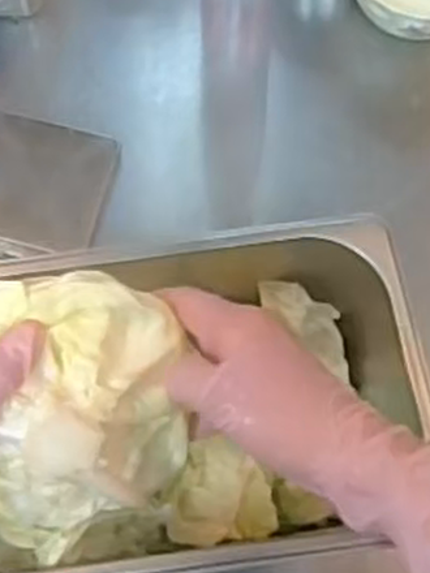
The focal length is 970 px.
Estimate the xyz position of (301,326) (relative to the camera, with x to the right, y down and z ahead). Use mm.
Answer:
(52, 23, 597)

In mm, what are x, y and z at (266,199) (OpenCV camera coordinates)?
(48, -83, 920)

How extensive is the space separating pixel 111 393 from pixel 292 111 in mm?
501

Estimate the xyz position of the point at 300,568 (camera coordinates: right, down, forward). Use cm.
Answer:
(5.2, 17.4, 63.9)

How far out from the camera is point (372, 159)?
2.853ft

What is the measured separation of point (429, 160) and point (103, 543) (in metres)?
0.457

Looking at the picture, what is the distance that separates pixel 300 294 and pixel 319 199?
0.327 m

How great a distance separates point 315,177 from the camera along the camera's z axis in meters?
0.901

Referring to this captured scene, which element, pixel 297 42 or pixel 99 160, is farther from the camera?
pixel 297 42

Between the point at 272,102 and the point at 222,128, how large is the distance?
54 mm

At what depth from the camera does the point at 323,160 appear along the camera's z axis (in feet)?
2.941

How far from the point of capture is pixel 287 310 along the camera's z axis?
1.959ft

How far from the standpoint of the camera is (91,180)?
689 millimetres

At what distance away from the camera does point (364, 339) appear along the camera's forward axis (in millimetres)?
616

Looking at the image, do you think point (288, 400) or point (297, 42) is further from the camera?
point (297, 42)

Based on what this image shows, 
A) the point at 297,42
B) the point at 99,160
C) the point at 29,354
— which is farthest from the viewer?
the point at 297,42

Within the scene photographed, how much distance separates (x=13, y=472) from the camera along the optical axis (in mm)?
461

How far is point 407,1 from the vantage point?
76.2 centimetres

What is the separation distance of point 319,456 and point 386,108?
48.4 centimetres

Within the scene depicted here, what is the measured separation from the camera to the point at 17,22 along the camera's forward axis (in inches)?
31.24

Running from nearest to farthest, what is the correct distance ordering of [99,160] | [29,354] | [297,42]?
[29,354] < [99,160] < [297,42]

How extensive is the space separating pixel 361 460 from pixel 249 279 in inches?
7.59
